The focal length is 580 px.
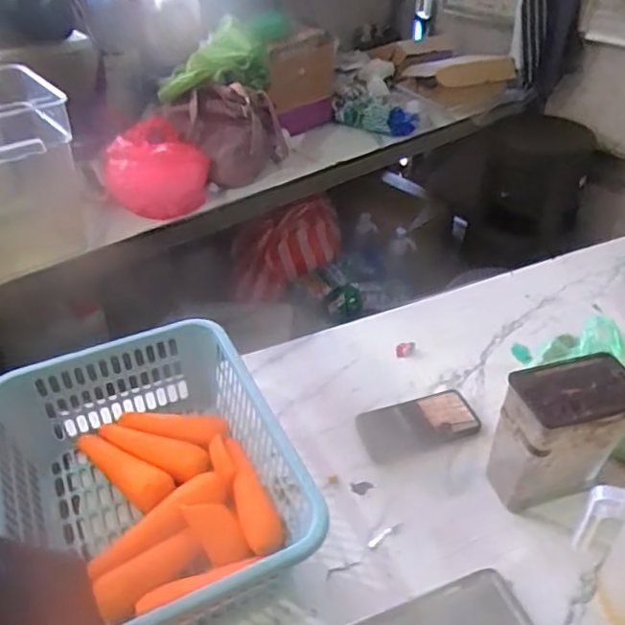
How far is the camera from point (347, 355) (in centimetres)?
94.6

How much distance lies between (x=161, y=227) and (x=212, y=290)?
768mm

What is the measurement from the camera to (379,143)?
170.0 cm

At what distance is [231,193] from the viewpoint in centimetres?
145.3

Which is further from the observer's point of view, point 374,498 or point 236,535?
point 374,498

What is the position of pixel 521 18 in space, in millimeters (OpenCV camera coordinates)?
(698, -979, 1936)

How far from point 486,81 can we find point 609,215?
71.2 centimetres

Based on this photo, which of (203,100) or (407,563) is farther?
(203,100)

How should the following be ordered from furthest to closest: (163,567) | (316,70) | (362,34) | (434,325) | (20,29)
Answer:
(362,34) > (316,70) > (20,29) > (434,325) > (163,567)

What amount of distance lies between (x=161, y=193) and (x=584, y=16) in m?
1.408

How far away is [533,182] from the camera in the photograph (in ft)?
7.316

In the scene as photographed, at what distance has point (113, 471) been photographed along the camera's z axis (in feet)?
2.415

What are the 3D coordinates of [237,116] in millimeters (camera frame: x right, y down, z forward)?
(-185, -483, 1431)

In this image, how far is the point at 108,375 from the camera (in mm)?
791

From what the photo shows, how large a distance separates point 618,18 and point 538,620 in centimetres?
176.0

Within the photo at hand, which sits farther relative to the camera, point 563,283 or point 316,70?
point 316,70

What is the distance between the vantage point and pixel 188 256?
2.023 meters

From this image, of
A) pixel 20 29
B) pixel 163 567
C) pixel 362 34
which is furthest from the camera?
pixel 362 34

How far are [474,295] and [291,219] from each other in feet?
3.262

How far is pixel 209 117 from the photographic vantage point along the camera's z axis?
1.434m

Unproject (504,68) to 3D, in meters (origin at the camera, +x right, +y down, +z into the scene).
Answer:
(0.615, -0.780, 1.858)

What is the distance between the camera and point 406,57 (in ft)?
6.673

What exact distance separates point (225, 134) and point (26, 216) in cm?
50.5
